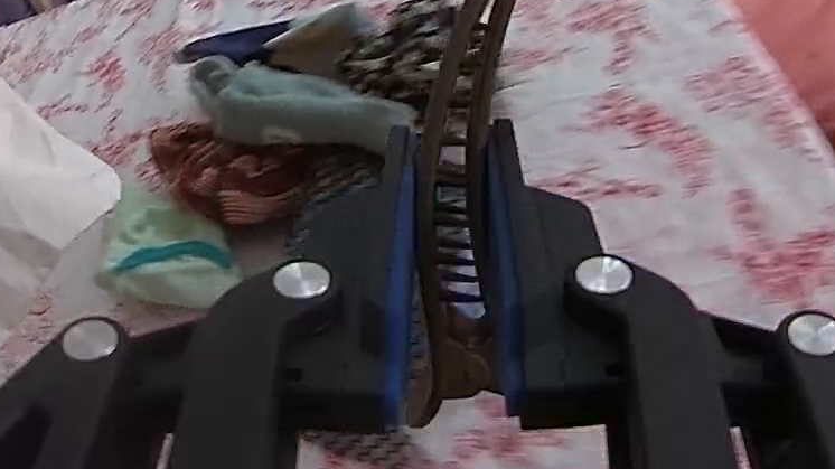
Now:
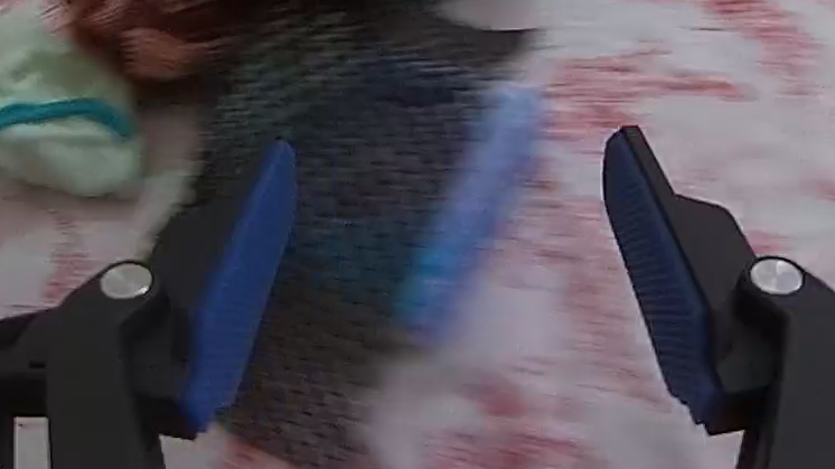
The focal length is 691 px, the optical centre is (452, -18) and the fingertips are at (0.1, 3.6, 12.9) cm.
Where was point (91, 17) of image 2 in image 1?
[190, 183]
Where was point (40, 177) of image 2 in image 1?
[166, 299]
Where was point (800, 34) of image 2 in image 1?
[701, 141]
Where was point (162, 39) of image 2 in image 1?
[245, 196]
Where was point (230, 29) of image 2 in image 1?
[293, 185]
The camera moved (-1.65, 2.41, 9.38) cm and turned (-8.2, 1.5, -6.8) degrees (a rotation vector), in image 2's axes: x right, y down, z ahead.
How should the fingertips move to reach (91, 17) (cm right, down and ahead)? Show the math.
Same point in image 1: (190, 183)
Lens distortion: too large to triangulate
Depth ≈ 20.8 cm
Right of the camera ≈ -12.1 cm
Down from the camera ≈ 1.2 cm
From the fingertips = (right, down, depth) - fingertips = (-12.1, 1.2, 20.8) - (0.1, 3.6, 12.9) = (-12.2, -2.4, 7.9) cm
Between the fingers? no
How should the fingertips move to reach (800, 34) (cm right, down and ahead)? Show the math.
Same point in image 1: (701, 141)
Lens distortion: too large to triangulate
Depth ≈ 20.1 cm
Right of the camera ≈ 11.2 cm
Down from the camera ≈ 1.6 cm
From the fingertips = (right, down, depth) - fingertips = (11.2, 1.6, 20.1) - (0.1, 3.6, 12.9) = (11.1, -2.0, 7.2) cm
Between the fingers? no
